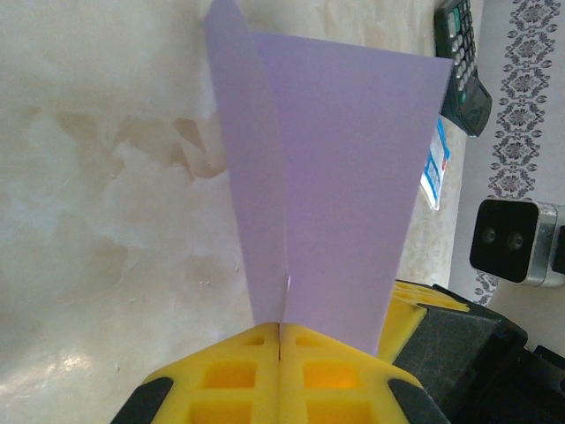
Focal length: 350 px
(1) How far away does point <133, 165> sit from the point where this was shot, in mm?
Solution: About 105 millimetres
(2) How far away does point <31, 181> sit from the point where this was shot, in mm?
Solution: About 84 millimetres
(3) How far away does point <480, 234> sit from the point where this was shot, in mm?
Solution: About 197 millimetres
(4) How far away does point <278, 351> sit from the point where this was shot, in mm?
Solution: About 75 millimetres
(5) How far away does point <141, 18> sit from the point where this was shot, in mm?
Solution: About 101 millimetres
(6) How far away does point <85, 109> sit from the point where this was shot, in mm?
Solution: About 92 millimetres
